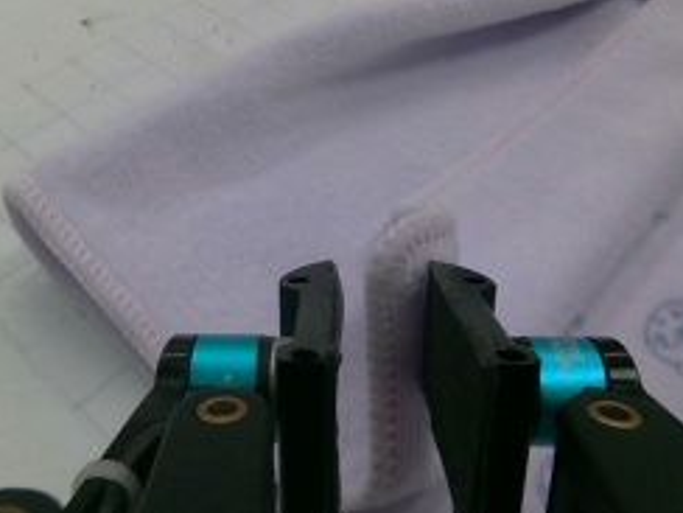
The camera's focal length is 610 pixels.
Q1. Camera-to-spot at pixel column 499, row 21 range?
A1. Estimated at 0.234 m.

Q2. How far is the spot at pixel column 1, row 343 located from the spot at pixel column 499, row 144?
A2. Estimated: 0.155 m.

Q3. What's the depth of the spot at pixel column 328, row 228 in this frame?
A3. Its depth is about 0.178 m.

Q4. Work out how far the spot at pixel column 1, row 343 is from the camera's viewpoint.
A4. Depth: 0.151 m.

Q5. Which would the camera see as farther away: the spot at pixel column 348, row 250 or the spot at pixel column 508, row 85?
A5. It's the spot at pixel column 508, row 85.

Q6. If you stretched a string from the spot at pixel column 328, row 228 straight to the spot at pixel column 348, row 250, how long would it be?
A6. It comes to 0.010 m.

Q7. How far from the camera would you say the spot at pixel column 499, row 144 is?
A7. 0.196 m, roughly.

